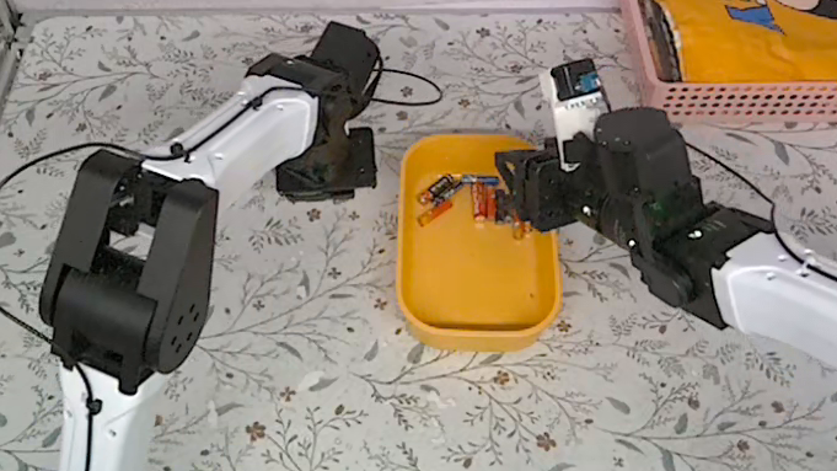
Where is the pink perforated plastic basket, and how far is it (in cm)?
(720, 32), 109.1 cm
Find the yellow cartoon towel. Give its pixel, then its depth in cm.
(825, 17), 114.2 cm
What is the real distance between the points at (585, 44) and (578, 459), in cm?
54.7
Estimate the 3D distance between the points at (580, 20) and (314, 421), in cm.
64.3
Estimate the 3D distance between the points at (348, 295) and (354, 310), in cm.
1.7
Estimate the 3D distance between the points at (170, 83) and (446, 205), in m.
0.398
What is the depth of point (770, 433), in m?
0.885
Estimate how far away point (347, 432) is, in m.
0.887
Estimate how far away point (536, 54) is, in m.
1.206
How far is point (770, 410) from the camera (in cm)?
89.8
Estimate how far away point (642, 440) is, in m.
0.876
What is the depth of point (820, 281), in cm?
57.5
